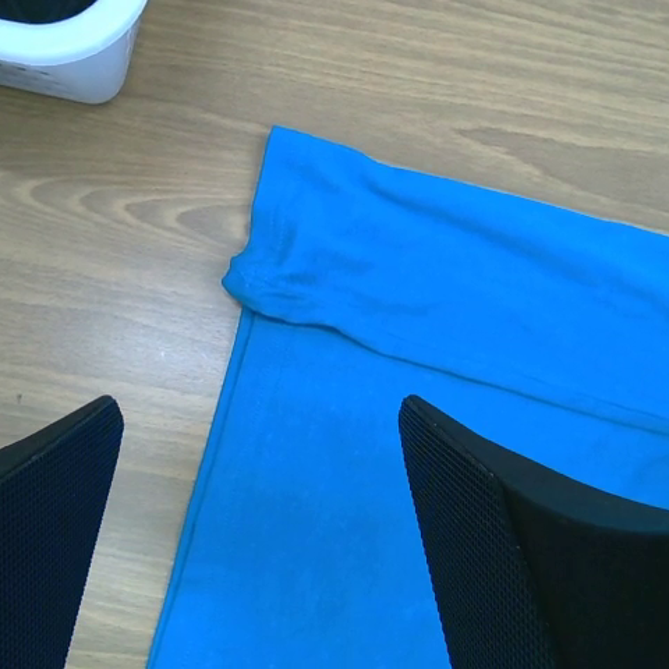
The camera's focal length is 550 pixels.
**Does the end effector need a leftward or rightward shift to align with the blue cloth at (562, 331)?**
Right

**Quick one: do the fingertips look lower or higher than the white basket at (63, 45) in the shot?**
Lower

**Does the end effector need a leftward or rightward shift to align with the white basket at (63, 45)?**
Left

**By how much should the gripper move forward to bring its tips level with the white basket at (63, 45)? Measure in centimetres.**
About 11.0 centimetres

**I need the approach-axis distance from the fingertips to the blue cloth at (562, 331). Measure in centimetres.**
About 10.4 centimetres

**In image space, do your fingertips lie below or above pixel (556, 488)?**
Above

